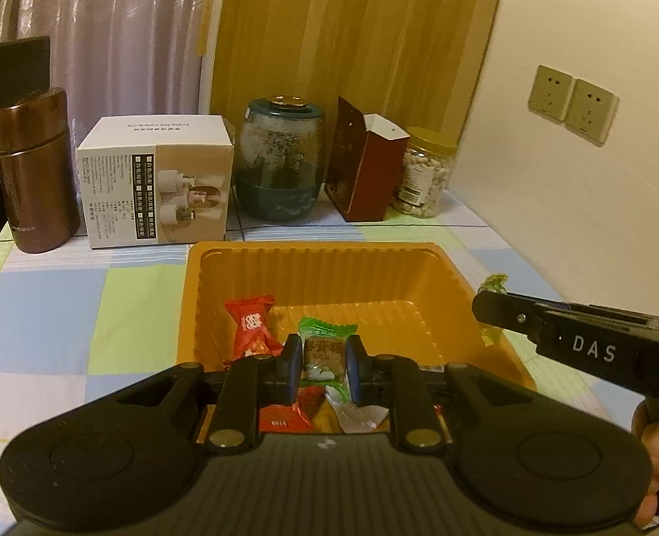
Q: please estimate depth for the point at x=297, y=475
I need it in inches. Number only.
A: 2.0
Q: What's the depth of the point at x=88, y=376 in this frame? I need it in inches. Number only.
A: 8.9
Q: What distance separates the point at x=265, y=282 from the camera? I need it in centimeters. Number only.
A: 33.3
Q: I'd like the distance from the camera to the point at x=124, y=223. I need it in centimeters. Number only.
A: 34.3
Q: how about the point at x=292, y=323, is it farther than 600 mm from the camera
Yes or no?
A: No.
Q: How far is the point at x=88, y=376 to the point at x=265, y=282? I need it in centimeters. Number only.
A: 19.7
